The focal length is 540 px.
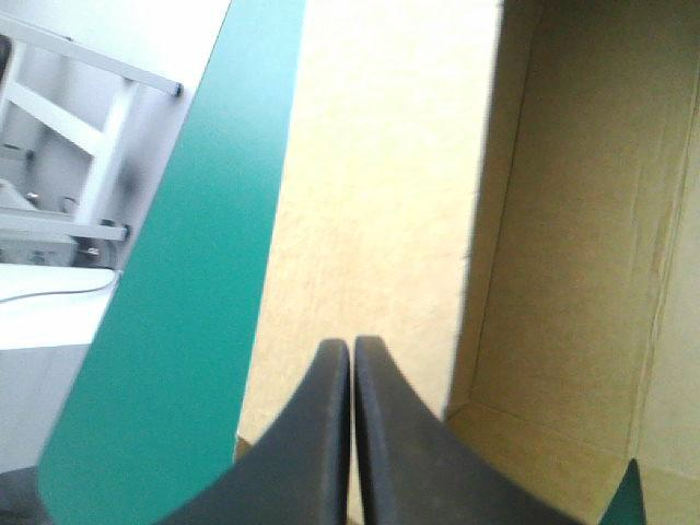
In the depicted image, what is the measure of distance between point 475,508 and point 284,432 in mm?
30

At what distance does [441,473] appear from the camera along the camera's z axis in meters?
0.07

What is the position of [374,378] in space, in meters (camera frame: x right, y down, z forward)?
(0.005, 0.025, 0.095)

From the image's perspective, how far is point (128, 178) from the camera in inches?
64.80

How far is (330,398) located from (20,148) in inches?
92.86

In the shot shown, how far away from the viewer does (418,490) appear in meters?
0.06

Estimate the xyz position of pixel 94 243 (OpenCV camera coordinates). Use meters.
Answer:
(-0.791, 0.024, 1.718)

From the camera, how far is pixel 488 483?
0.07 meters

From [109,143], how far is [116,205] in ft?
0.78

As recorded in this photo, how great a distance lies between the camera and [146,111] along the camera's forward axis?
64.14 inches

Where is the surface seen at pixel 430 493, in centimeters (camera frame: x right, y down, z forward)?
(1.0, 3.0, 6.3)

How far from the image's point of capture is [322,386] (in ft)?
0.30

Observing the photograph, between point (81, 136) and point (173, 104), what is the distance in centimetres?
29.6

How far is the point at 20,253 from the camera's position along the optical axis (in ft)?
5.26

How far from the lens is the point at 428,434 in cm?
7.8

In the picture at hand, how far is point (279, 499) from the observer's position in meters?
0.06
